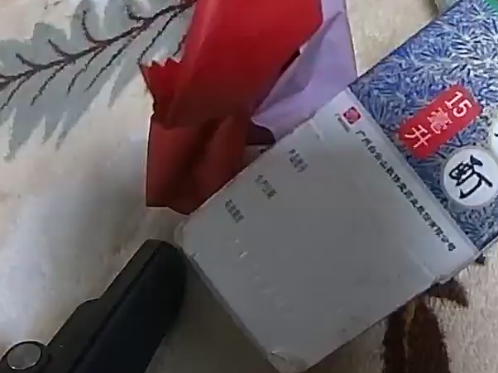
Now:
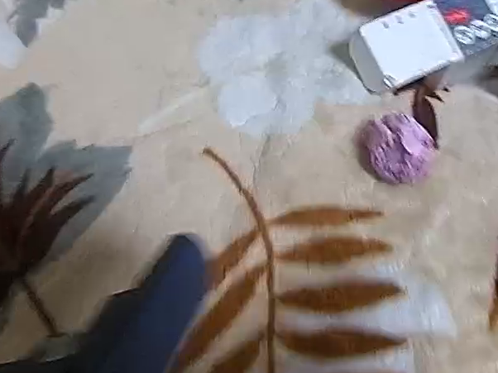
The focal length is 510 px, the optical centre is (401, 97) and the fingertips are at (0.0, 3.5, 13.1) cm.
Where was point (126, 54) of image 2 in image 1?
out of view
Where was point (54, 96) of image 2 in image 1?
out of view
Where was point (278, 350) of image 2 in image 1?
out of view
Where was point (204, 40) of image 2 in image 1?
out of view
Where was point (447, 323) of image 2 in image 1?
out of view
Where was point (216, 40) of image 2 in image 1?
[12, 258]
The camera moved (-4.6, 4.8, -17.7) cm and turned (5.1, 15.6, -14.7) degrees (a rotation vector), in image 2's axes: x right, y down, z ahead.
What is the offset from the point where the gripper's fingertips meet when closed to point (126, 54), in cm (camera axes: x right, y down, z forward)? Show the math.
Same point in image 1: out of view, so can't triangulate
Depth by eye ≈ 21.8 cm
Right of the camera ≈ -13.2 cm
Down from the camera ≈ -2.0 cm
From the fingertips = (right, down, depth) - fingertips = (-13.2, -2.0, 21.8) - (0.0, 3.5, 13.1) = (-13.2, -5.5, 8.7) cm
Between the fingers? no
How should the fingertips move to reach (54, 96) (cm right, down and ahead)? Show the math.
Same point in image 1: out of view, so can't triangulate
Depth by eye ≈ 18.9 cm
Right of the camera ≈ -15.5 cm
Down from the camera ≈ 0.0 cm
From the fingertips = (right, down, depth) - fingertips = (-15.5, 0.0, 18.9) - (0.0, 3.5, 13.1) = (-15.5, -3.5, 5.8) cm
Between the fingers? no
